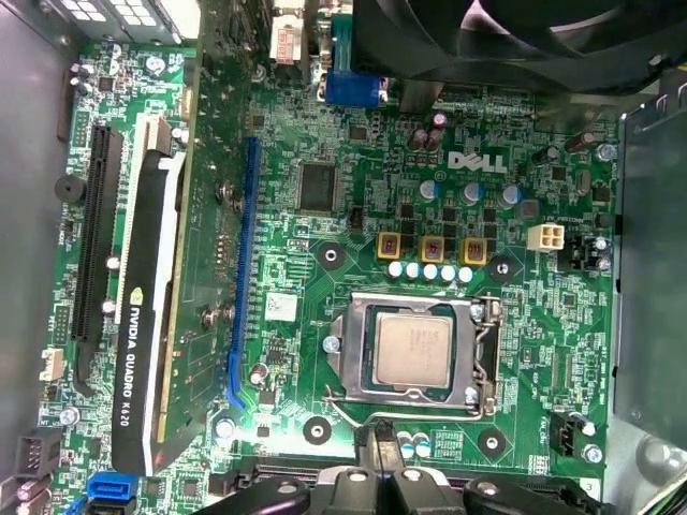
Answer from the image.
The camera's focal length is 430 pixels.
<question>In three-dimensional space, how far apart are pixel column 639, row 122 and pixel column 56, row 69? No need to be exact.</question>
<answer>Approximately 257 mm.</answer>
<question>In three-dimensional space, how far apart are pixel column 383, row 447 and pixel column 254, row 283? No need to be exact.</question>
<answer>Approximately 88 mm.</answer>
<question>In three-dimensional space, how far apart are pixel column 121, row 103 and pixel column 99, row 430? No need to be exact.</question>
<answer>Approximately 142 mm.</answer>
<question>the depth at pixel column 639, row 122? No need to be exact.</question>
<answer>Approximately 189 mm.</answer>
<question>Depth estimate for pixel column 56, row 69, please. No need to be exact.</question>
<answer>Approximately 179 mm.</answer>
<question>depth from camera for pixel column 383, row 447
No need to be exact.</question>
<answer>Approximately 129 mm.</answer>
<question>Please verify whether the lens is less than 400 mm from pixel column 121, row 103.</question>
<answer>Yep.</answer>
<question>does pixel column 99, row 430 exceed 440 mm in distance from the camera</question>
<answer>Nope.</answer>
